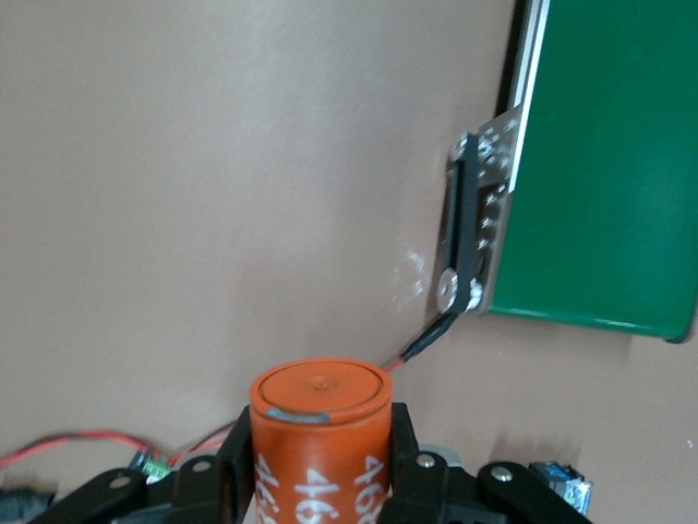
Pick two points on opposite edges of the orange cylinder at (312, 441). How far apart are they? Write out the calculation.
Actual size ≈ 4.1 cm
Edges: (252, 441), (388, 441)
Apparent size = 388 - 252 = 136 px
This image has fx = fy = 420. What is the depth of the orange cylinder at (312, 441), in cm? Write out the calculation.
Depth = focal length * actual size / apparent size = 420 * 4.1 / 136 = 12.7 cm
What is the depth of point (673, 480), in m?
0.379
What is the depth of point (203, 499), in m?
0.096
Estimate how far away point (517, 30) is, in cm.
32.8
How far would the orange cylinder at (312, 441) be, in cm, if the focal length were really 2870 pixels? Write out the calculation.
Depth = focal length * actual size / apparent size = 2870 * 4.1 / 136 = 86.5 cm
